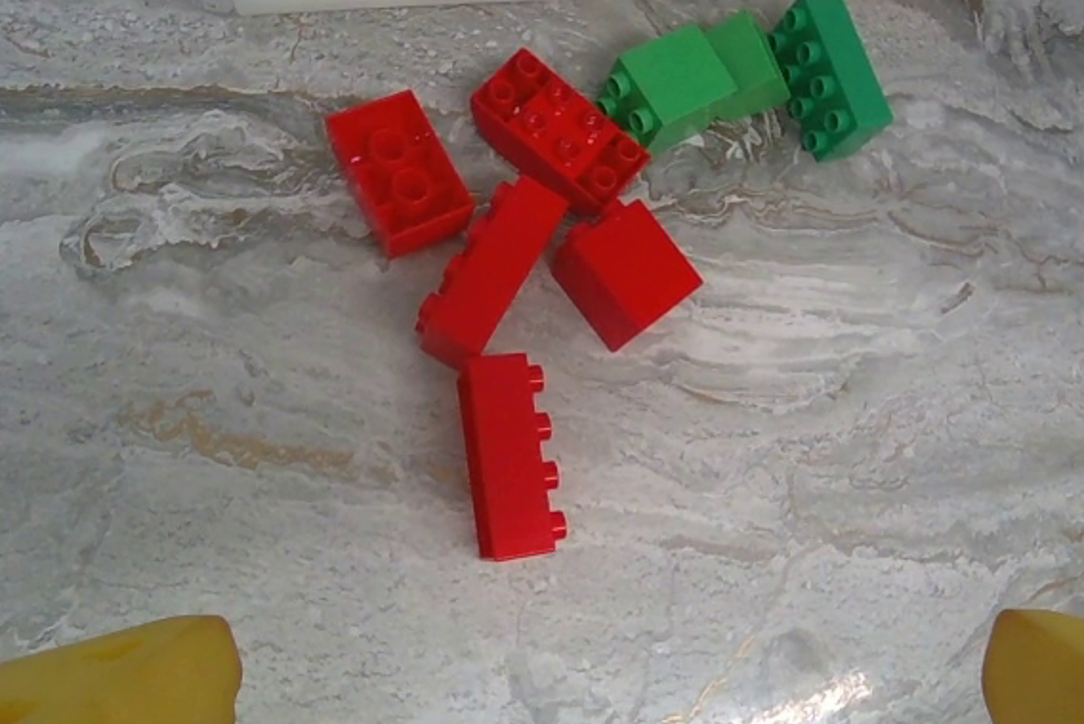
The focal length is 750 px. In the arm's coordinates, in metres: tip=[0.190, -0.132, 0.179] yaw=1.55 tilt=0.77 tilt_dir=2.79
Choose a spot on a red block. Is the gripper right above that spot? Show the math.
Red block: pixel (407, 188)
Going straight down, the gripper lands at: (459, 611)
Gap right in the picture: about -0.027 m
Gap up in the picture: about 0.136 m
Picture right, in the arm's axes = (cos(yaw), sin(yaw)) = (cos(1.55), sin(1.55)) = (0.021, 1.000)
Picture up, in the arm's axes = (-sin(yaw), cos(yaw)) = (-1.000, 0.021)
Move = gap right * picture right + gap up * picture up = -0.027 * (0.021, 1.000) + 0.136 * (-1.000, 0.021) = (-0.137, -0.024) m
Goal = tip + move = (0.190, -0.132) + (-0.137, -0.024) = (0.053, -0.156) m
Distance to move = sqrt((-0.137)^2 + (-0.024)^2) = 0.139 m
Lined up (within 0.02 m)? 0.139 >= 0.02, so no
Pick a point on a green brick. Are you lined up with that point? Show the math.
Green brick: pixel (840, 107)
Going straight down, the gripper lands at: (459, 611)
Gap right in the picture: about 0.143 m
Gap up in the picture: about 0.197 m
Picture right, in the arm's axes = (cos(yaw), sin(yaw)) = (cos(1.55), sin(1.55)) = (0.021, 1.000)
Picture up, in the arm's axes = (-sin(yaw), cos(yaw)) = (-1.000, 0.021)
Move = gap right * picture right + gap up * picture up = 0.143 * (0.021, 1.000) + 0.197 * (-1.000, 0.021) = (-0.194, 0.147) m
Goal = tip + move = (0.190, -0.132) + (-0.194, 0.147) = (-0.004, 0.015) m
Distance to move = sqrt((-0.194)^2 + 0.147^2) = 0.243 m
Lined up (within 0.02 m)? 0.243 >= 0.02, so no
